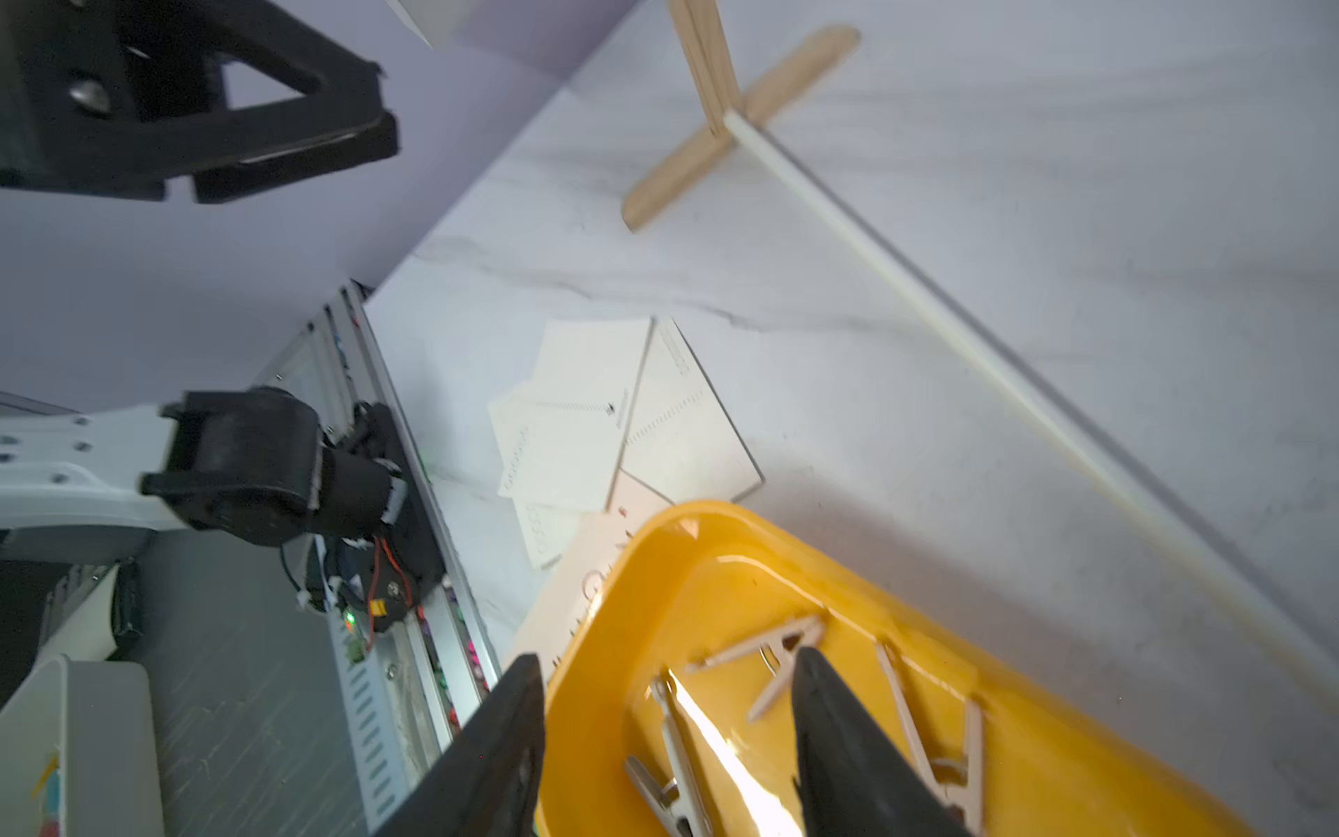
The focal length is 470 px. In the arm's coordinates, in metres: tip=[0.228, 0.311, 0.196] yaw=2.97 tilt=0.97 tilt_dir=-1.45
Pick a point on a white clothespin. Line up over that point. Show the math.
White clothespin: pixel (802, 632)
Going straight down, the gripper lands at: (797, 660)
Gap right in the image ~ 0.005 m
Gap up in the image ~ 0.013 m
Image right, in the arm's axes = (cos(yaw), sin(yaw)) = (cos(2.97), sin(2.97)) = (-0.985, 0.171)
Image up, in the arm's axes = (-sin(yaw), cos(yaw)) = (-0.171, -0.985)
Move = gap right * image right + gap up * image up = 0.005 * (-0.985, 0.171) + 0.013 * (-0.171, -0.985) = (-0.007, -0.012) m
New position = tip + move = (0.228, 0.311) + (-0.007, -0.012) = (0.221, 0.299) m
Distance to move = sqrt((-0.007)**2 + (-0.012)**2) = 0.014 m
Lined up to begin with (within 0.02 m)? 0.014 < 0.02, so yes
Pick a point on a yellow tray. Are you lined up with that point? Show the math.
Yellow tray: pixel (713, 577)
Going straight down, the gripper lands at: (797, 660)
Gap right in the image ~ -0.043 m
Gap up in the image ~ 0.040 m
Image right, in the arm's axes = (cos(yaw), sin(yaw)) = (cos(2.97), sin(2.97)) = (-0.985, 0.171)
Image up, in the arm's axes = (-sin(yaw), cos(yaw)) = (-0.171, -0.985)
Move = gap right * image right + gap up * image up = -0.043 * (-0.985, 0.171) + 0.040 * (-0.171, -0.985) = (0.036, -0.047) m
New position = tip + move = (0.228, 0.311) + (0.036, -0.047) = (0.264, 0.264) m
Distance to move = sqrt(0.036**2 + (-0.047)**2) = 0.059 m
Lined up (within 0.02 m)? 0.059 >= 0.02, so no
